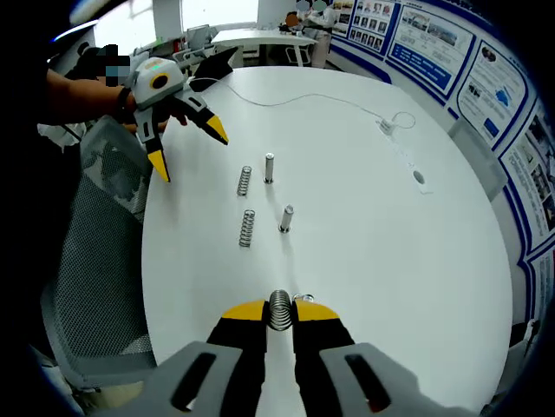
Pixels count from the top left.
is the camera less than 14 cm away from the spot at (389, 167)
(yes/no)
no
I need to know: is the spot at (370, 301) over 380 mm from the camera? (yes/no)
no
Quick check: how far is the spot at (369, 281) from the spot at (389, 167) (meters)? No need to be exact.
0.26 m
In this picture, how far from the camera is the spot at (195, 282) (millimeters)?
It's 217 mm away.
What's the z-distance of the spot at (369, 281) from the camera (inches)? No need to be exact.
About 9 in from the camera.
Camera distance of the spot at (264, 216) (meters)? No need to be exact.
0.27 m.
